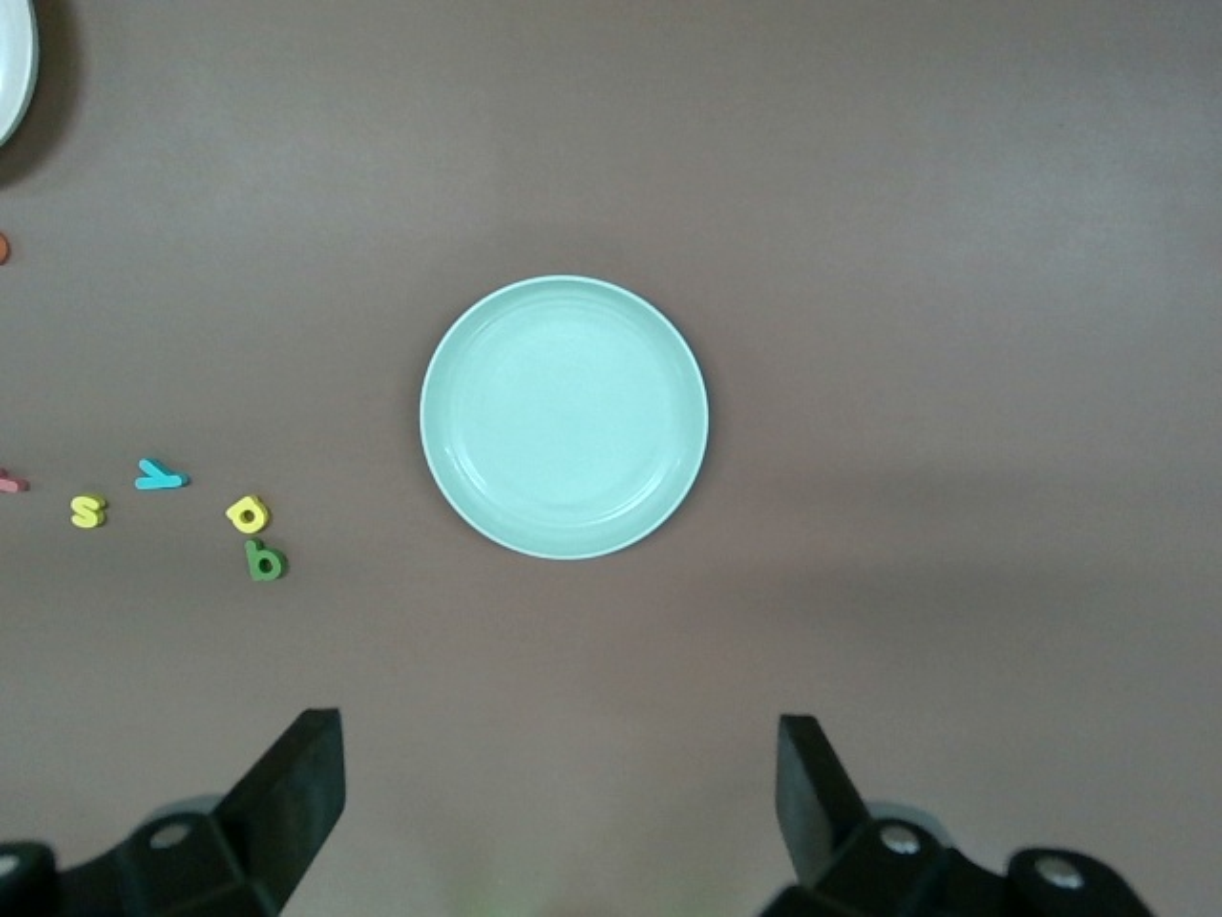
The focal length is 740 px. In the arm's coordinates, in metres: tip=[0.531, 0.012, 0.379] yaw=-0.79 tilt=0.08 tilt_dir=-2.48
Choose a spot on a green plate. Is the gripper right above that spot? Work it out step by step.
Green plate: pixel (566, 419)
Going straight down, the gripper lands at: (600, 443)
Error right in the picture ≈ -0.023 m
Error up in the picture ≈ 0.018 m
Picture right, in the arm's axes = (cos(yaw), sin(yaw)) = (cos(-0.79), sin(-0.79)) = (0.704, -0.710)
Picture up, in the arm's axes = (-sin(yaw), cos(yaw)) = (0.710, 0.704)
Move = error right × picture right + error up × picture up = -0.023 × (0.704, -0.710) + 0.018 × (0.710, 0.704) = (-0.003, 0.029) m
Target = tip + move = (0.531, 0.012) + (-0.003, 0.029) = (0.528, 0.041) m
Distance to move = √((-0.003)² + 0.029²) = 0.029 m
Lined up (within 0.02 m)? 0.029 ≥ 0.02, so no
